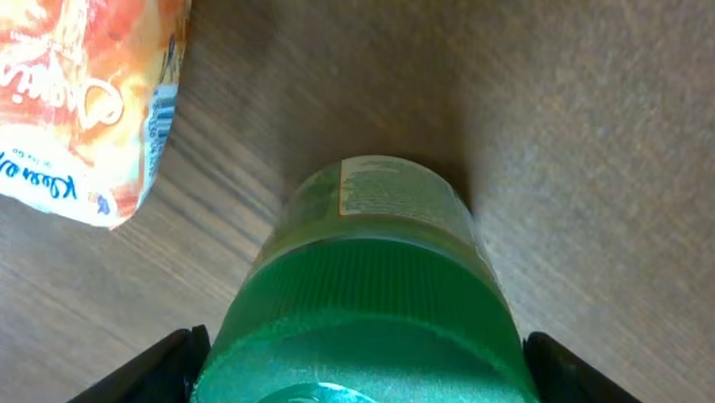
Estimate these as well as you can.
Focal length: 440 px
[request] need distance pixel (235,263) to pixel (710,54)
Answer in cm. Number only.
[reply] 16.8
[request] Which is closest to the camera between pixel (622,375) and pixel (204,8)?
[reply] pixel (204,8)
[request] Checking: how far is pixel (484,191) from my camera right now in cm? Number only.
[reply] 14.9
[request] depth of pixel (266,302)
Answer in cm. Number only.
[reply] 7.9
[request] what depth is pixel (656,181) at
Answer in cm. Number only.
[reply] 14.4
